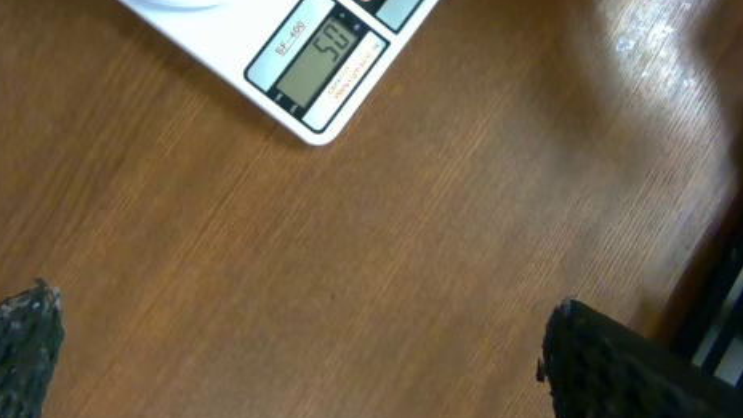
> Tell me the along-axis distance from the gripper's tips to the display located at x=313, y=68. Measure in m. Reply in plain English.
Depth-wise, along the approach, the display located at x=313, y=68 lies in front of the fingers by 0.210 m.
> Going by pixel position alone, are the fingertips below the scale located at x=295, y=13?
Yes.
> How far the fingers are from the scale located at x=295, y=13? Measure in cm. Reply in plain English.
The distance from the fingertips to the scale located at x=295, y=13 is 22.4 cm.
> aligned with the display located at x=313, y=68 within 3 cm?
Yes.
